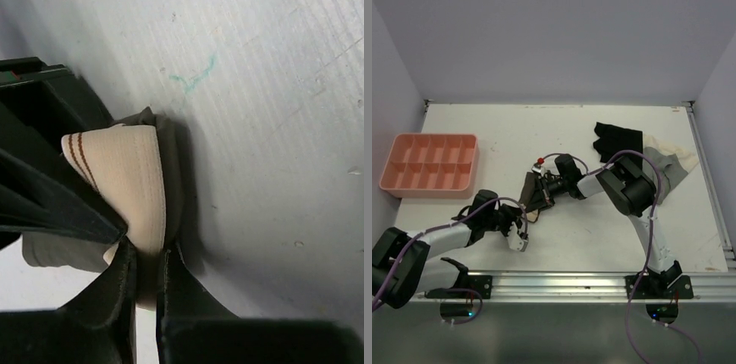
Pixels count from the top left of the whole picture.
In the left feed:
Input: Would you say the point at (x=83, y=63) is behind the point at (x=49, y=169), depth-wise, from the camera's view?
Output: Yep.
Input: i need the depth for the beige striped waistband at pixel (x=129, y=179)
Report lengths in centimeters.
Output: Approx. 12.4 cm.
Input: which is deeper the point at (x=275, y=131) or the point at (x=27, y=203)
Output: The point at (x=27, y=203).
